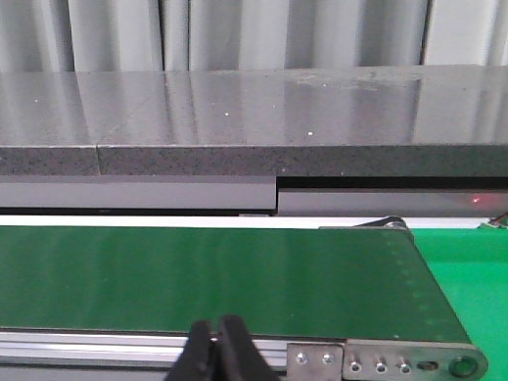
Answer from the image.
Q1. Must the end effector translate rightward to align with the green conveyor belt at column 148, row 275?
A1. nope

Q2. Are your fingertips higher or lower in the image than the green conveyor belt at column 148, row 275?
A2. In the image, the fingertips appear lower than the green conveyor belt at column 148, row 275.

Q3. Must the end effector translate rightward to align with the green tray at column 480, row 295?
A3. yep

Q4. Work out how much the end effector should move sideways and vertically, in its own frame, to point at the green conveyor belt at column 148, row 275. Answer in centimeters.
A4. The gripper should go 5.3 cm to the left and 9.3 cm down.

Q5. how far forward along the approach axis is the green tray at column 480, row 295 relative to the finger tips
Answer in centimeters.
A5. 29.2 cm.

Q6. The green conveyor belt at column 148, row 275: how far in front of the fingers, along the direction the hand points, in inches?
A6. 9.0 in or so.

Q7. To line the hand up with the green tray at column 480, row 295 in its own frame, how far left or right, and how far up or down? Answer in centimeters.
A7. In the end effector's frame, pointing the fingers straight at the green tray at column 480, row 295 calls for a shift of 23.7 cm to the right and 14.4 cm down.

